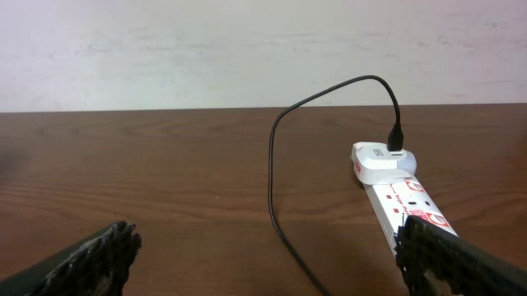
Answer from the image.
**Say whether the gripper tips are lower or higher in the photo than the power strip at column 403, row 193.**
lower

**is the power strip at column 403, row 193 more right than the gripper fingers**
yep

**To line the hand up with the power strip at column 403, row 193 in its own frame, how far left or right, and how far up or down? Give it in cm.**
right: 16.3 cm / down: 10.5 cm

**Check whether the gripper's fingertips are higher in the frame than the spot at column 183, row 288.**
yep

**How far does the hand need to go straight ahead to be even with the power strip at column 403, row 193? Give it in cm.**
18.4 cm

